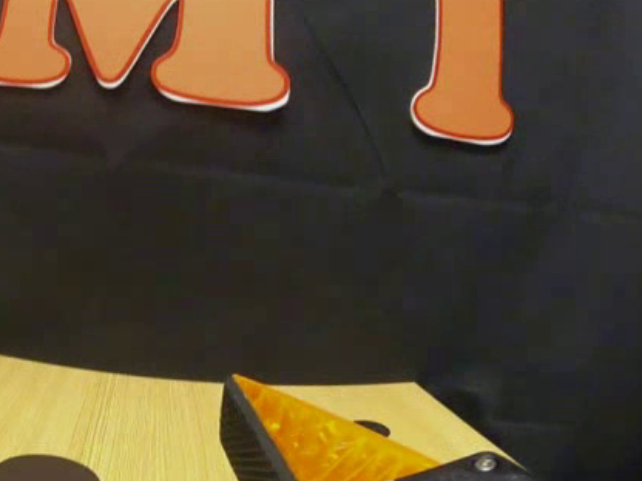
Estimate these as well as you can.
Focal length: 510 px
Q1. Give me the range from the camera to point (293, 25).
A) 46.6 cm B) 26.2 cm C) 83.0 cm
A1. A

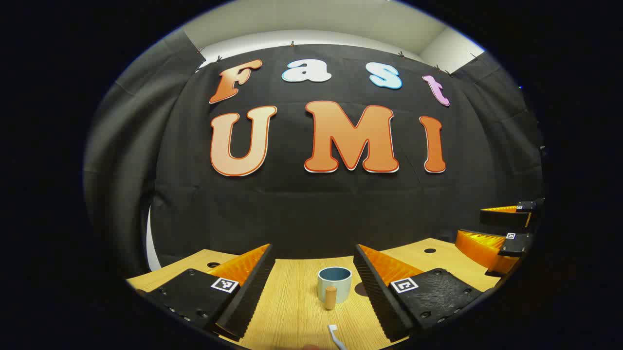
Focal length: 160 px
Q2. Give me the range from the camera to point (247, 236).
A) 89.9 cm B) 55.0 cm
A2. B

